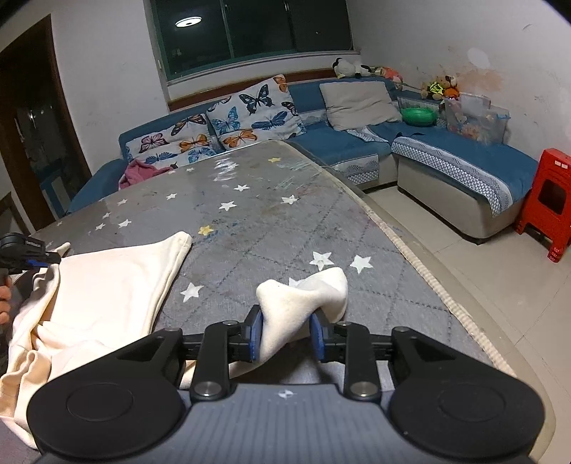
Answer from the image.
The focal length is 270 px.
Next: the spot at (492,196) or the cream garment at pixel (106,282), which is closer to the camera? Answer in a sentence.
Checking the spot at (492,196) against the cream garment at pixel (106,282), the one with less depth is the cream garment at pixel (106,282).

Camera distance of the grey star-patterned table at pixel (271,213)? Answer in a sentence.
The z-distance from the camera to the grey star-patterned table at pixel (271,213) is 332 millimeters.

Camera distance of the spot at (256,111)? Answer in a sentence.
The range from the camera to the spot at (256,111) is 1666 millimeters.

